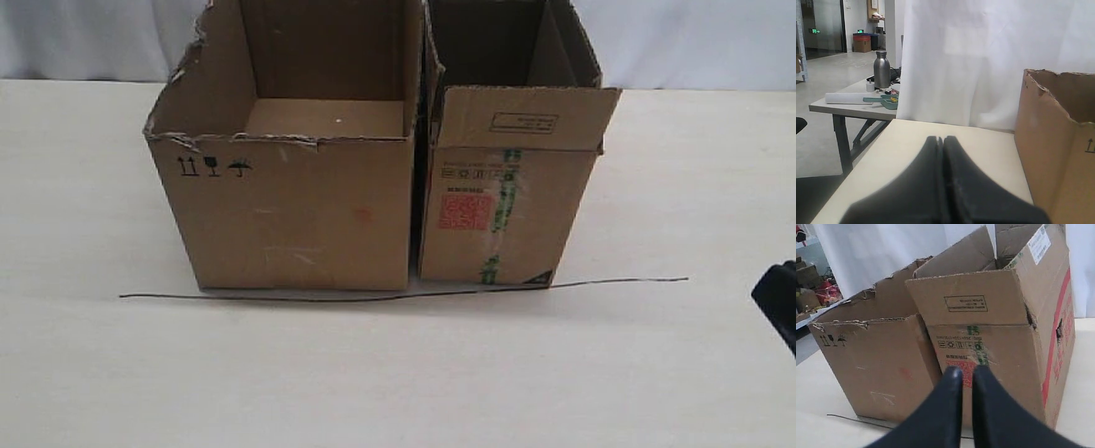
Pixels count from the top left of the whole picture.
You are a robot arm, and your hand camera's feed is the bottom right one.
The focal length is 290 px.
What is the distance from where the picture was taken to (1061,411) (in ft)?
1.416

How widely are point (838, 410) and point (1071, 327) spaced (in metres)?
0.462

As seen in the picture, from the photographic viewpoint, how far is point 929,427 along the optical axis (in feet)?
0.236

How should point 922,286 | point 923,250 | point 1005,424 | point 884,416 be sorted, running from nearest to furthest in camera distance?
point 1005,424 → point 922,286 → point 884,416 → point 923,250

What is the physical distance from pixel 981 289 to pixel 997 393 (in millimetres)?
221

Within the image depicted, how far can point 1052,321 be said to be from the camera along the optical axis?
1.265 feet

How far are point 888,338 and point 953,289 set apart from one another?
0.411 ft

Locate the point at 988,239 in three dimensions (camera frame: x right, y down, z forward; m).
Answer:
(0.082, -0.184, 0.546)

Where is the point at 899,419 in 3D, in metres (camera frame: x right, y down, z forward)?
(-0.075, 0.135, 0.490)

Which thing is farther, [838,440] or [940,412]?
[838,440]

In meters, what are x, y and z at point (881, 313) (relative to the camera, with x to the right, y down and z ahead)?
(-0.123, -0.044, 0.568)

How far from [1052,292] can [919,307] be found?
0.576ft

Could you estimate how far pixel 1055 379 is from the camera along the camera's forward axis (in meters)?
0.405

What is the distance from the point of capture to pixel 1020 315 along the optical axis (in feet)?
0.998

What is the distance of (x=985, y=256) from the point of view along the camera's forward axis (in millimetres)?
529

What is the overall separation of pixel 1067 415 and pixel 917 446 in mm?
413

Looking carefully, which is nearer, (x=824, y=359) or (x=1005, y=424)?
(x=1005, y=424)

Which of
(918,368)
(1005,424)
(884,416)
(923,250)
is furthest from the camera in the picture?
(923,250)

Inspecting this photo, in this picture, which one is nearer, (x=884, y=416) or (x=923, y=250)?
(x=884, y=416)

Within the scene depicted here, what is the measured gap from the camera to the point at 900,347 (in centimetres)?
39.4

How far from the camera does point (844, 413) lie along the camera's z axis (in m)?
0.570

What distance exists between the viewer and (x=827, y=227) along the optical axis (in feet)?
2.571

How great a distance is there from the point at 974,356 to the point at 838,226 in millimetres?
601
